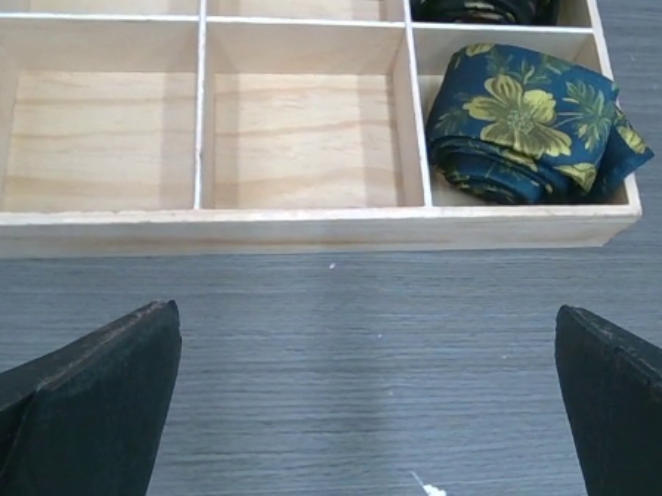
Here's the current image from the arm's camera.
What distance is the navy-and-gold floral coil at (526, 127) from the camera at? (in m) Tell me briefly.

From the lens, the navy-and-gold floral coil at (526, 127) is about 0.301 m away.

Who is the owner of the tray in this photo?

The photo cannot tell.

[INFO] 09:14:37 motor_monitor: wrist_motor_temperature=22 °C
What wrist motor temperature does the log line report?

The log line reports a wrist motor temperature of 22 °C.

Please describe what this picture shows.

The picture shows a pale wooden tray divided into compartments on a grey wood-grain surface, with a rolled blue fabric bearing yellow flowers in one compartment, part of another dark rolled item behind it, and two dark gripper fingers in the foreground.

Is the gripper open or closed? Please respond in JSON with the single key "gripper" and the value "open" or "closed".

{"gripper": "open"}

